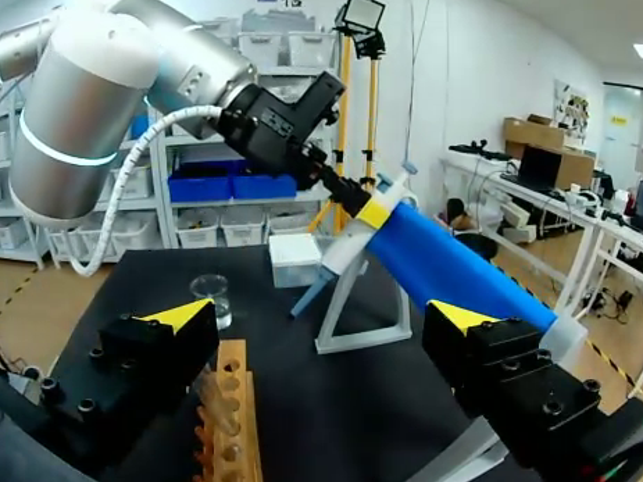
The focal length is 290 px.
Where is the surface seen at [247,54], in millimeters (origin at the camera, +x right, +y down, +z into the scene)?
(-466, -1138, 1510)

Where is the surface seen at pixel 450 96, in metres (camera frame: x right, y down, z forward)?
(1.270, -1.369, 2.399)

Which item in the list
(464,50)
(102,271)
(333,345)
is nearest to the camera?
(333,345)

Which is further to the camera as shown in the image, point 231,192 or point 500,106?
point 500,106

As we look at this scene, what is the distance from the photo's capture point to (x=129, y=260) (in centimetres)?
67.0

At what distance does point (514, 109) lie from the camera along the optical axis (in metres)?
2.607

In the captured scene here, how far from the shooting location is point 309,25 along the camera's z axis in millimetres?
1875

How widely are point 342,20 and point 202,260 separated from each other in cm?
148.2

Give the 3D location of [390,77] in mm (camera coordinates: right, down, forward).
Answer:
(606, -1395, 2189)

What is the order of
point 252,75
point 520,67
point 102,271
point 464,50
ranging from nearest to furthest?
point 252,75 → point 102,271 → point 464,50 → point 520,67

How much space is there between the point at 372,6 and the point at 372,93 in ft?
2.154

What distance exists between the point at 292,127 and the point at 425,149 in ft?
8.703

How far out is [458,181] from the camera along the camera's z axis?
102.64 inches

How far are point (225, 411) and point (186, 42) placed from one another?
0.346 metres

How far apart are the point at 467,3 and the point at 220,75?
3.281 metres

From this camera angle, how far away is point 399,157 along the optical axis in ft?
8.247

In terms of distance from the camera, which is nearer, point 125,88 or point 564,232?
point 125,88

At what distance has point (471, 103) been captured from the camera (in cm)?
247.7

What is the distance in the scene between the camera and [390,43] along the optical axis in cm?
205.9

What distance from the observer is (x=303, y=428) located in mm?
327

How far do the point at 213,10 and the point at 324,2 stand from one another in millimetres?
920

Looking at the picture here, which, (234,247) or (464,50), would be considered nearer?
(234,247)

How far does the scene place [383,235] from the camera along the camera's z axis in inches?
12.93
